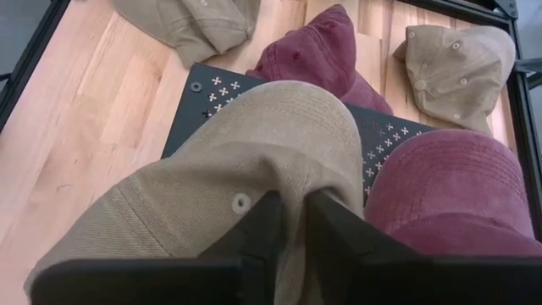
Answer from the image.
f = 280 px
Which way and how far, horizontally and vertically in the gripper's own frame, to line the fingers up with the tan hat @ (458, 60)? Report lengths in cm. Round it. right: 27, up: 4
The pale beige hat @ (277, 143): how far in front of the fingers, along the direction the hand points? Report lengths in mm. 11
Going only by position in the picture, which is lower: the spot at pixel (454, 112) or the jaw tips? the jaw tips
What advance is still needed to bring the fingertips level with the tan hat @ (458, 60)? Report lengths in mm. 329
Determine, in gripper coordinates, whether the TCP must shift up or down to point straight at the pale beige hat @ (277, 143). up
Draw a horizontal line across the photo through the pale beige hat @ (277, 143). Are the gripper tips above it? no
